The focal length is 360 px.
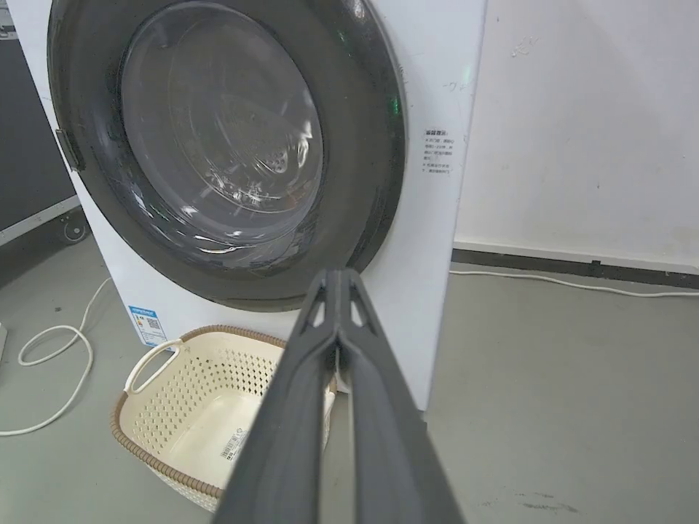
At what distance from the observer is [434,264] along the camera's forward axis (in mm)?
458

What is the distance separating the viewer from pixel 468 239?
100.2cm

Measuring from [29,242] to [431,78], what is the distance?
5.204 feet

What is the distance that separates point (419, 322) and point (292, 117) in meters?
0.33

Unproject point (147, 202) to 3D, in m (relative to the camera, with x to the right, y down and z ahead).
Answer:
(-0.304, -0.089, 0.516)

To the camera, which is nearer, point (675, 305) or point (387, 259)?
point (387, 259)

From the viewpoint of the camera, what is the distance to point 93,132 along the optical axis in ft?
1.54

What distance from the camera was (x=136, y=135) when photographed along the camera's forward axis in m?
0.49

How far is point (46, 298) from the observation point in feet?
3.15

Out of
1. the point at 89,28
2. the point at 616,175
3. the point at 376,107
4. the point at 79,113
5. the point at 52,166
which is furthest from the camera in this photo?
the point at 52,166

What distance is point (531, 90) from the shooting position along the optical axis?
778 mm

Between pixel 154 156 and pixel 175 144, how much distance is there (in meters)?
0.04

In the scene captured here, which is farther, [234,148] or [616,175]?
[616,175]

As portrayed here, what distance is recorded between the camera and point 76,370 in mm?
732

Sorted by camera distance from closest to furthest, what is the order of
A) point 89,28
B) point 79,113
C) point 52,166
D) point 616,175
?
point 89,28 → point 79,113 → point 616,175 → point 52,166

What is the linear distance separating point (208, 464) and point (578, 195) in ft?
3.16

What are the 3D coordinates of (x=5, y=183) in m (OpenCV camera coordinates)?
(-0.988, -0.225, 0.933)

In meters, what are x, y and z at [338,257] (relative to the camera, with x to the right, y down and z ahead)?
(-0.014, -0.005, 0.439)

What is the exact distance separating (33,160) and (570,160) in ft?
4.85

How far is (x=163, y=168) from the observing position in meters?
0.53

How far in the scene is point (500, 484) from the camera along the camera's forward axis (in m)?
0.55

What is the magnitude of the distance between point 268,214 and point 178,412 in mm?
382
